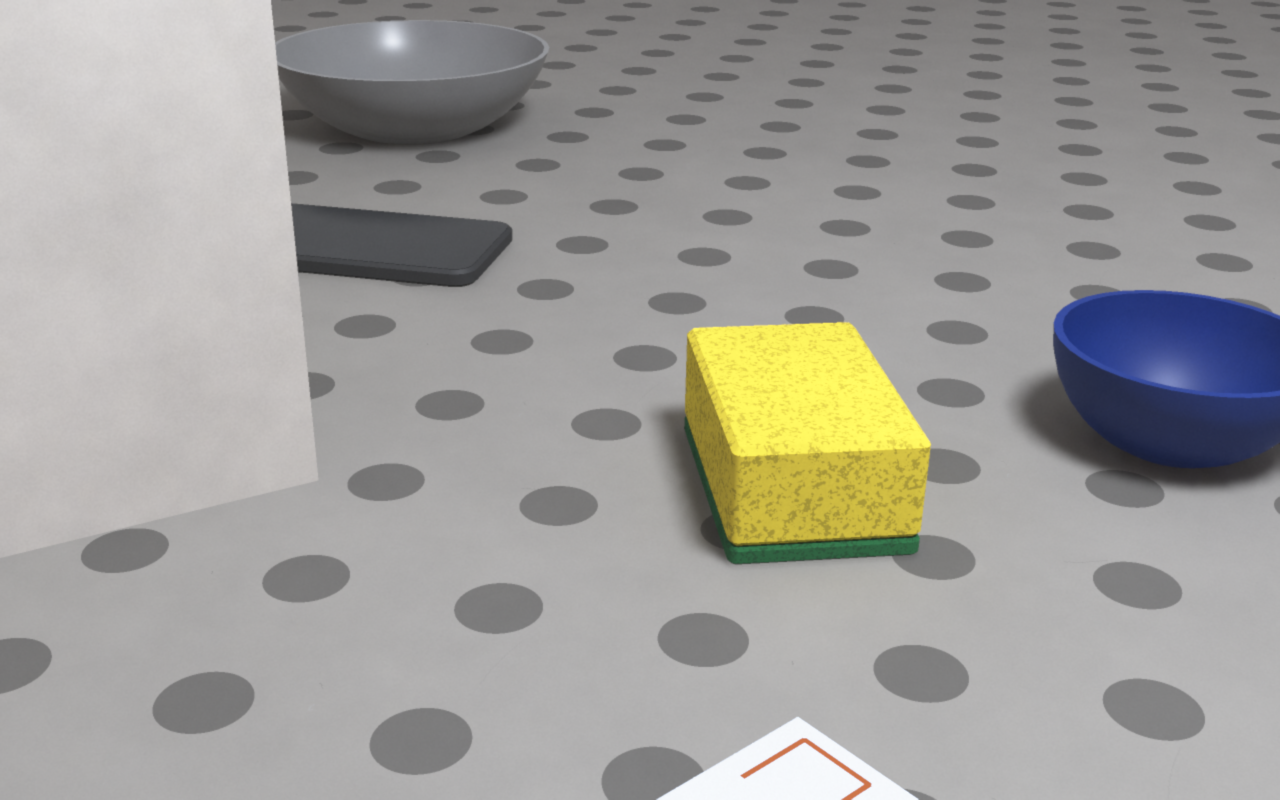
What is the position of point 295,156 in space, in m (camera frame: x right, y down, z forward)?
(-0.193, -0.136, 0.789)

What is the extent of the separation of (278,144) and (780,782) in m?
0.25

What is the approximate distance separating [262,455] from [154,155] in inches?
4.02

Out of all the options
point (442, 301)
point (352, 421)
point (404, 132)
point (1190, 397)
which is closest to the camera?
point (1190, 397)

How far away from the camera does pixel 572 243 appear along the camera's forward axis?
667 millimetres

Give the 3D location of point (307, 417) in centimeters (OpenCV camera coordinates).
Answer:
(-10.6, 0.6, 45.0)

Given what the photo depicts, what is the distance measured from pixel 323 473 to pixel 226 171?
109mm

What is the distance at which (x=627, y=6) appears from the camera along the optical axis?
1.20 m

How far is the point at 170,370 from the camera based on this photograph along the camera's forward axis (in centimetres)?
42.1

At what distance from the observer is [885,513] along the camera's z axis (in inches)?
16.39

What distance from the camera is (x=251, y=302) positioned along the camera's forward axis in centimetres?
42.5

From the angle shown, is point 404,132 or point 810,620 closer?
point 810,620

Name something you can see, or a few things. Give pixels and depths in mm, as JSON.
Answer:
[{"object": "bowl", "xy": [1174, 357], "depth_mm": 517}, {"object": "phone", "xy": [395, 245], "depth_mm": 638}]

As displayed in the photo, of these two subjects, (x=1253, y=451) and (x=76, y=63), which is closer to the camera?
(x=76, y=63)

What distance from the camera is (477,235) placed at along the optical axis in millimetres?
651

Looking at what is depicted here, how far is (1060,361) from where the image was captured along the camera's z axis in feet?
1.56

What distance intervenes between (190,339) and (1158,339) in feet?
1.11

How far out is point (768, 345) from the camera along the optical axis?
18.39 inches
